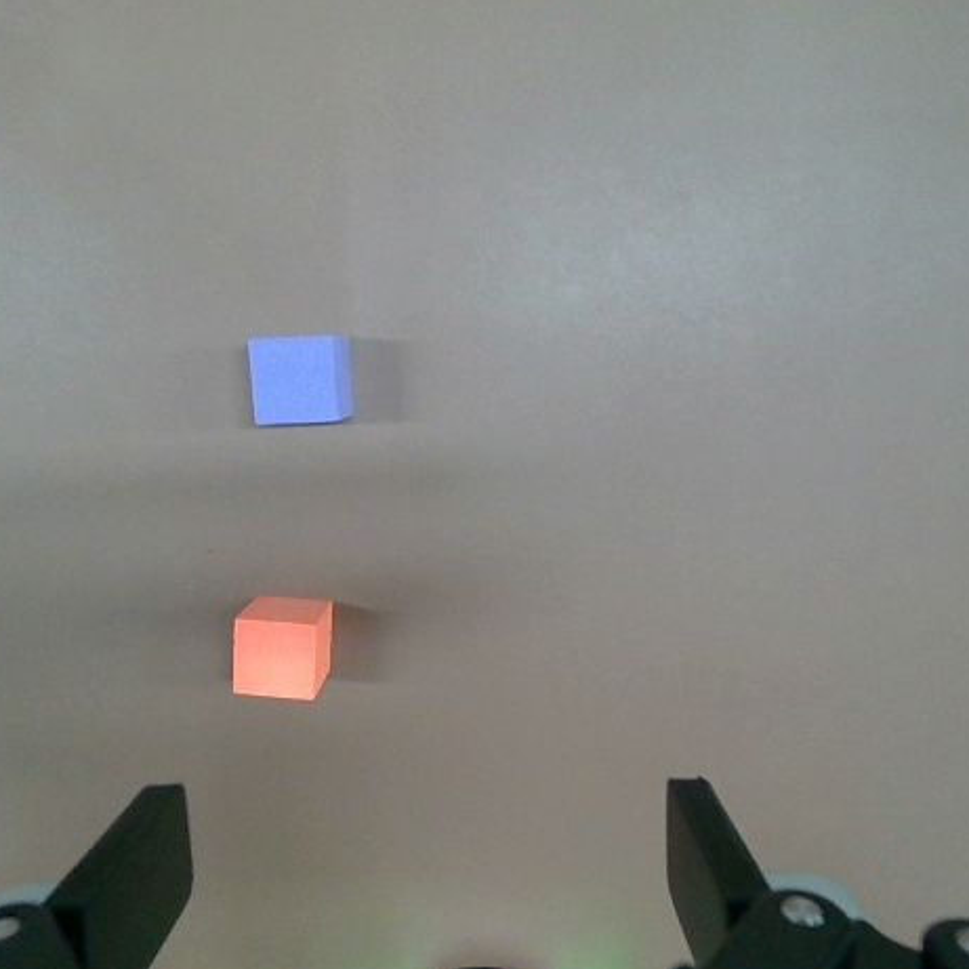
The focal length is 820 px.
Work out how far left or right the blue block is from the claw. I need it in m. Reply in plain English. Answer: Should be 0.111 meters to the left.
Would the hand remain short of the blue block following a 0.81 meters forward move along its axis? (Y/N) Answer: N
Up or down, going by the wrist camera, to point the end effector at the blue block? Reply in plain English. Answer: Go up.
